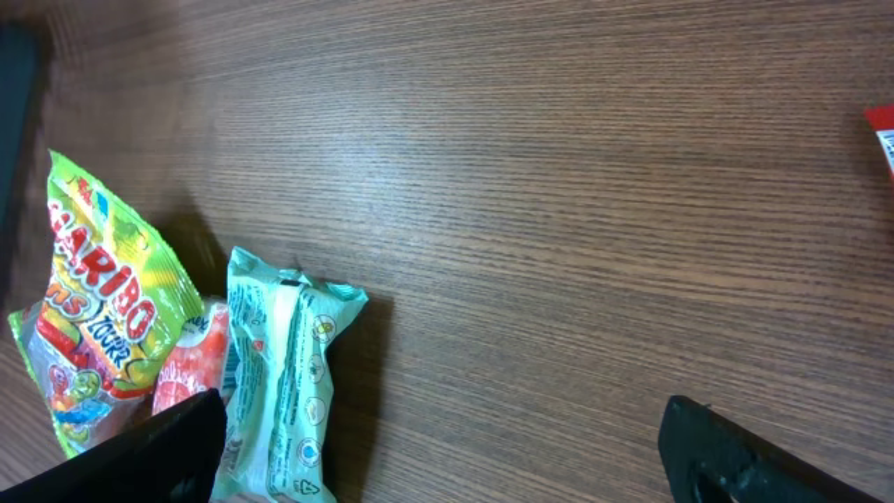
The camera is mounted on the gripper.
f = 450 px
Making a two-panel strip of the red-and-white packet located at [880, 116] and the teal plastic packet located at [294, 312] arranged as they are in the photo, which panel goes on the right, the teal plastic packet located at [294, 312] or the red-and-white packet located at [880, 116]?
The red-and-white packet
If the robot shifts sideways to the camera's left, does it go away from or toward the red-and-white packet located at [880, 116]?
Away from
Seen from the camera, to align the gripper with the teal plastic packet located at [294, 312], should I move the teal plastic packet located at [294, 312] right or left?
Right
